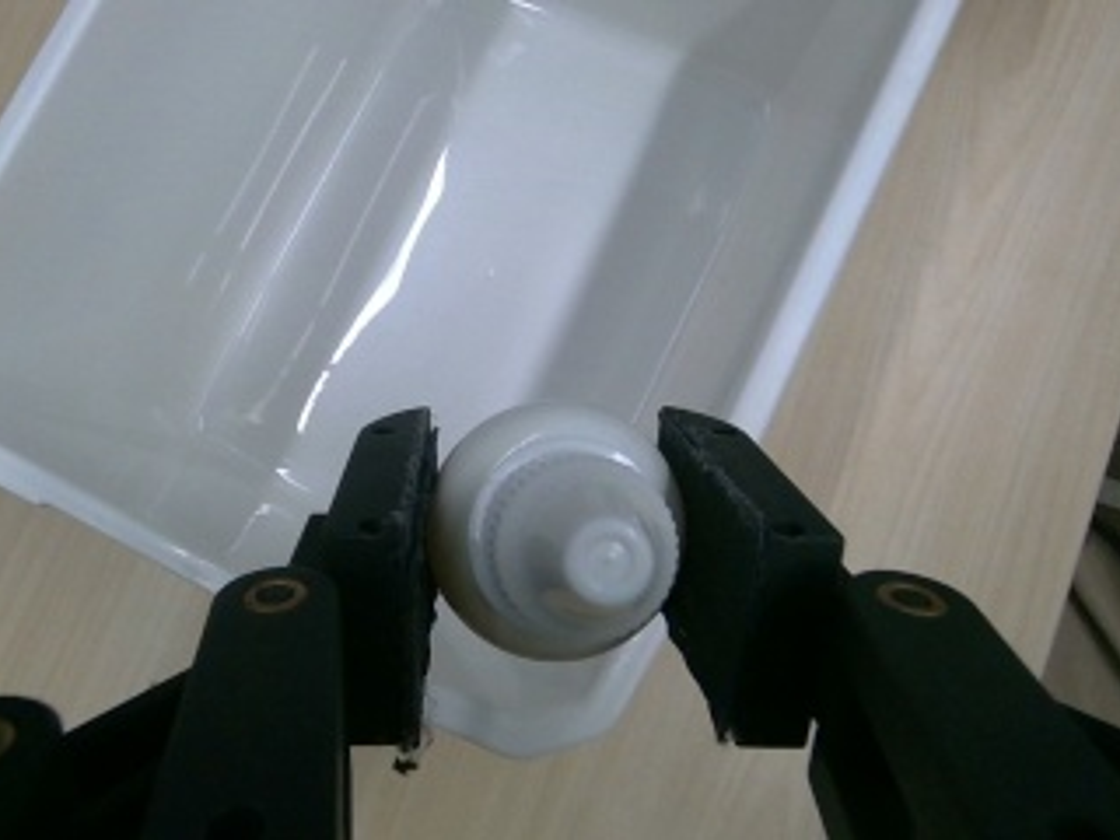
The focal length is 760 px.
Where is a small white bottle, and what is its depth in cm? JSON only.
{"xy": [558, 551], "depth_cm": 8.0}
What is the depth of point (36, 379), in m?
0.203
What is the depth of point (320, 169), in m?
0.294
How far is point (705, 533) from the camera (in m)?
0.087
